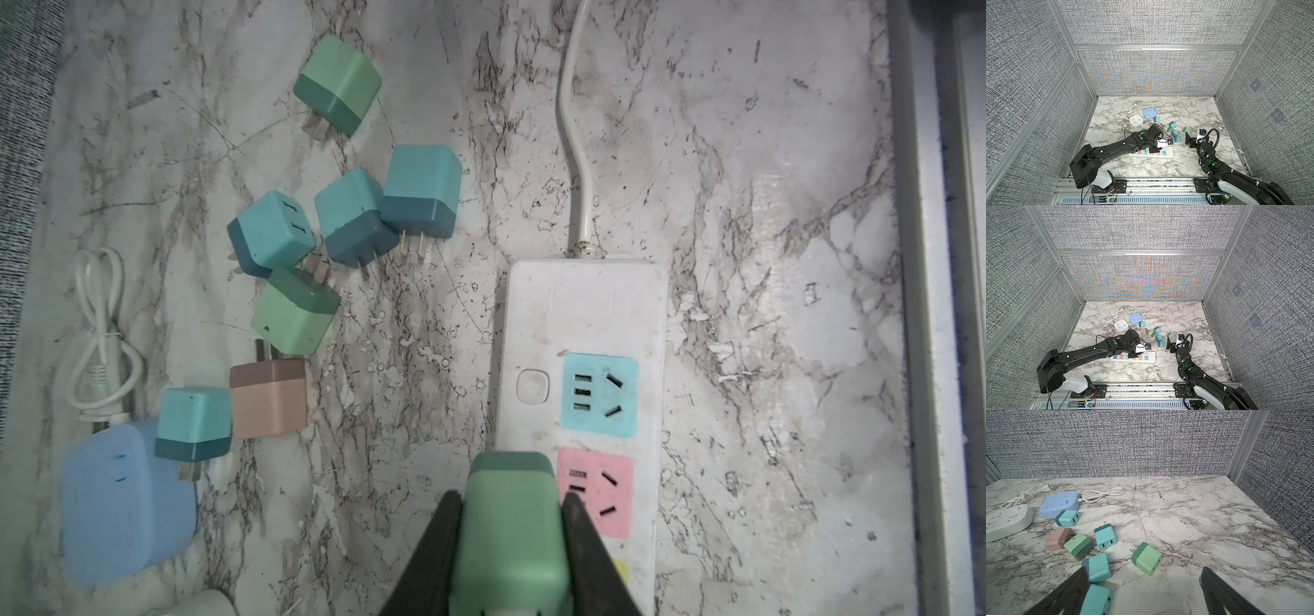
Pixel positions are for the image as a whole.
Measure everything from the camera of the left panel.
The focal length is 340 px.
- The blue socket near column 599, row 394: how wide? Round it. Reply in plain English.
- The span of the blue socket near column 599, row 394 from edge to edge is 3 cm.
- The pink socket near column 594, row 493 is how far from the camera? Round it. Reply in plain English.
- Along the camera's viewing axis, the pink socket near column 594, row 493 is 16 cm out.
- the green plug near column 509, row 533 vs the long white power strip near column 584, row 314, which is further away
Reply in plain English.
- Between the green plug near column 509, row 533 and the long white power strip near column 584, row 314, the object deeper in the scene is the long white power strip.
